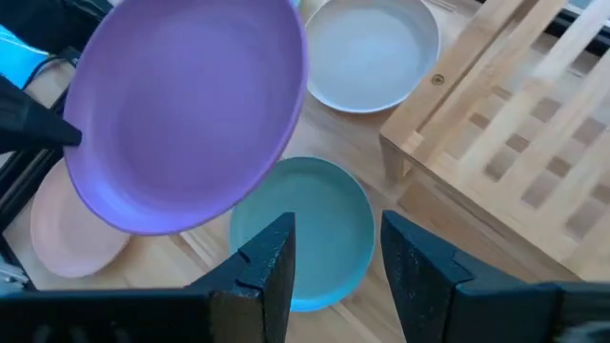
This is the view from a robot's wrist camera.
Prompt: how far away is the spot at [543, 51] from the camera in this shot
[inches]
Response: The camera is 14.3 inches from the spot at [543, 51].

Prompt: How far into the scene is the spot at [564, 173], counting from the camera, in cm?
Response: It's 19.1 centimeters away.

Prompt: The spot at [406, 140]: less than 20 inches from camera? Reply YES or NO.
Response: YES

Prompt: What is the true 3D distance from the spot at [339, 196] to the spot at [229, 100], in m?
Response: The distance is about 0.218 meters.

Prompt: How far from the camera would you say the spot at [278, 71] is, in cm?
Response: About 19.2 centimeters.

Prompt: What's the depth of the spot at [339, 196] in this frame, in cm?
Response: Around 38.9 centimeters.

